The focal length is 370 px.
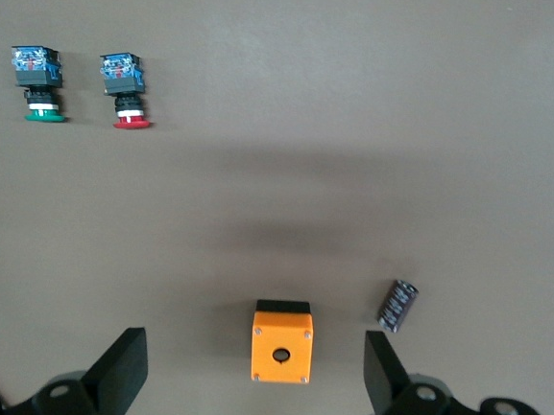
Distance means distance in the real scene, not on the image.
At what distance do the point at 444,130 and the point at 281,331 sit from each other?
1.001 ft

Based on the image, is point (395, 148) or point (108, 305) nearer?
point (395, 148)

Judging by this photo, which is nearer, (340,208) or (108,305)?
(340,208)

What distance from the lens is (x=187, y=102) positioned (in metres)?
0.429

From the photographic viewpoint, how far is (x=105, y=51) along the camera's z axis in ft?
1.366

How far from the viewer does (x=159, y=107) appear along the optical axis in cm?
43.2

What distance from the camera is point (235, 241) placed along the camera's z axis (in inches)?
18.73

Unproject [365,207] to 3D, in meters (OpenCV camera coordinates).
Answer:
(0.110, 0.000, 0.460)

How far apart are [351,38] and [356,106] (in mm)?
74

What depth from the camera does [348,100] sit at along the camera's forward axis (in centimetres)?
42.4

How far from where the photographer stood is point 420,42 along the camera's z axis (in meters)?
0.406

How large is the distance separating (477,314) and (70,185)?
55.8 centimetres

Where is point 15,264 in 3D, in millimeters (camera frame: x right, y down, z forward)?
(-343, 74, 491)

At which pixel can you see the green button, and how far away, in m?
[40,87], 0.405 m

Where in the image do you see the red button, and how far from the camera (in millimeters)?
(129, 92), 405 millimeters

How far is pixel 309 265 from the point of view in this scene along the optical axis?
0.483 meters

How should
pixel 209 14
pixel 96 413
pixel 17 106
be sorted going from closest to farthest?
pixel 96 413 → pixel 209 14 → pixel 17 106

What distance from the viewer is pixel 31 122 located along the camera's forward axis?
1.443ft

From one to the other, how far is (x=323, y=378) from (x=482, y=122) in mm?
402
